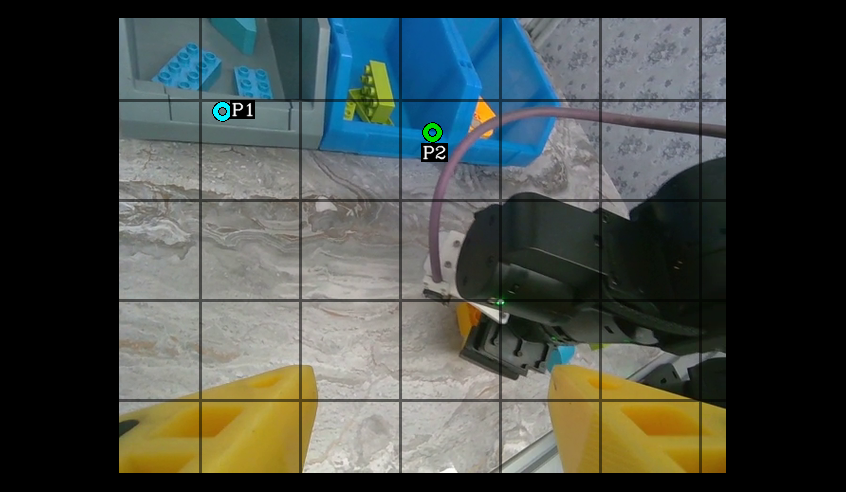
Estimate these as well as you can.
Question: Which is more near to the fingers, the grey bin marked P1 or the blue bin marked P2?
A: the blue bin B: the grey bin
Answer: B

